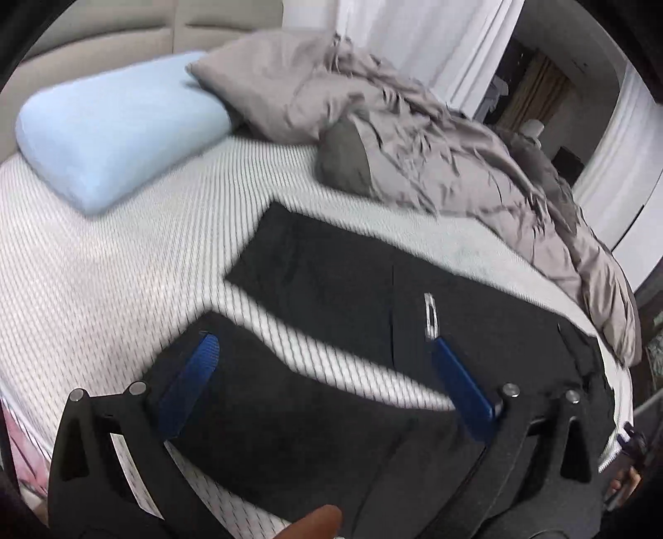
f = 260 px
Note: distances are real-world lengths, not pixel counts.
The spot at pixel (375, 76) is how far from the spot at pixel (451, 195)?
Approximately 413 mm
Find a small white tag and give the pixel.
(431, 314)
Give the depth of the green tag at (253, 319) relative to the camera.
This image doesn't seem to have a green tag in it.
What's the camera's distance to the spot at pixel (400, 443)?
Approximately 207 mm
